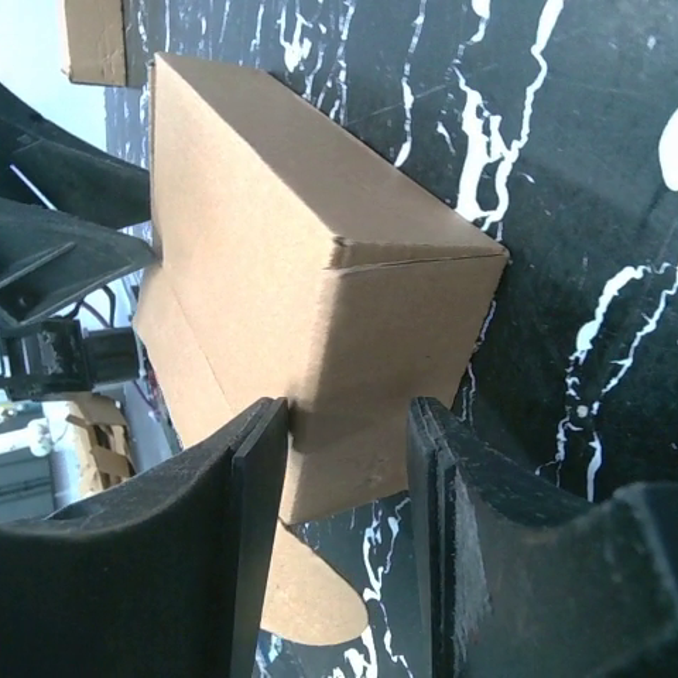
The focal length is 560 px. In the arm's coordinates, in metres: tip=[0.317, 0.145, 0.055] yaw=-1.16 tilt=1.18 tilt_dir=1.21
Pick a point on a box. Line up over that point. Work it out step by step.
Box: pixel (319, 283)
Going straight down, the gripper lands at: (345, 406)
Offset right in the image ≈ 0.013 m, after correcting for the viewing angle (in raw pixels, the point is left of the landing spot)
Offset up in the image ≈ 0.033 m
Image right, in the arm's axes = (cos(yaw), sin(yaw)) = (cos(-1.16), sin(-1.16)) = (0.399, -0.917)
Image up, in the arm's axes = (-sin(yaw), cos(yaw)) = (0.917, 0.399)
Move = offset right · image right + offset up · image up = 0.013 · (0.399, -0.917) + 0.033 · (0.917, 0.399) = (0.035, 0.001) m
Target = tip + move = (0.317, 0.145) + (0.035, 0.001) = (0.352, 0.146) m
Distance to move = √(0.035² + 0.001²) = 0.035 m
Lined up before the move (within 0.02 m)? 0.035 ≥ 0.02, so no
